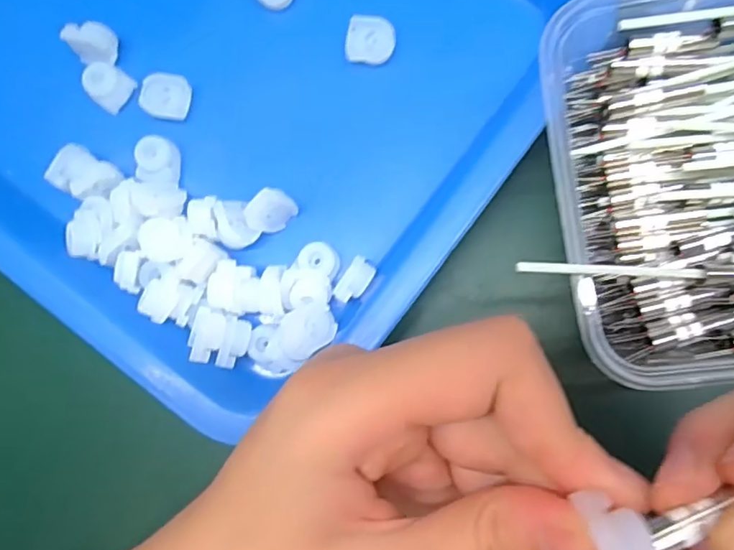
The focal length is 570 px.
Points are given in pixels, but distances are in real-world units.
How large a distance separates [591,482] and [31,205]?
0.786 feet

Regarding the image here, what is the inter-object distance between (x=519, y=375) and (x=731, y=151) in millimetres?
116

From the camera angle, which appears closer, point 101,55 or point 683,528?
point 683,528

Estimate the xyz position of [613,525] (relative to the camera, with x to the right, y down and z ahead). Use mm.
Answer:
(43, 43, 93)

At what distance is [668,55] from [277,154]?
5.85 inches

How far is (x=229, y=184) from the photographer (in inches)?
9.34

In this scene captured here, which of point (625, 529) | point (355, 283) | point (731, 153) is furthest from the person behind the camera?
point (355, 283)

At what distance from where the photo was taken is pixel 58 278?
22.1 cm

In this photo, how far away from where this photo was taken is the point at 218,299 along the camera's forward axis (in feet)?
0.703

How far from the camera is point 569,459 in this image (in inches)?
4.08

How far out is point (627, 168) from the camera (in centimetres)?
17.7

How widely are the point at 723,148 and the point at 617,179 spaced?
3.1 centimetres

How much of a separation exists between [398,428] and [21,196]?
21.3 cm

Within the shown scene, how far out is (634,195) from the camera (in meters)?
0.176

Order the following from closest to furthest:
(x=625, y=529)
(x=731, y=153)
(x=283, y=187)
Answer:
(x=625, y=529), (x=731, y=153), (x=283, y=187)

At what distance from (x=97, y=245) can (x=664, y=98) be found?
20.6cm

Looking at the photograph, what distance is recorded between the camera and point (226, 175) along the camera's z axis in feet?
0.781

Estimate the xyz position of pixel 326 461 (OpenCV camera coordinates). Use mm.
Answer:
(-8, 36, 110)

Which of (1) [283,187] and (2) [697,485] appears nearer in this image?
(2) [697,485]

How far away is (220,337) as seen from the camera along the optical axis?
0.212m

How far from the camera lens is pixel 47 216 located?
245 mm

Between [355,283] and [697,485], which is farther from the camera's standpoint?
[355,283]

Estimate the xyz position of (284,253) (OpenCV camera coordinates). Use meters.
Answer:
(-0.032, -0.008, 0.228)
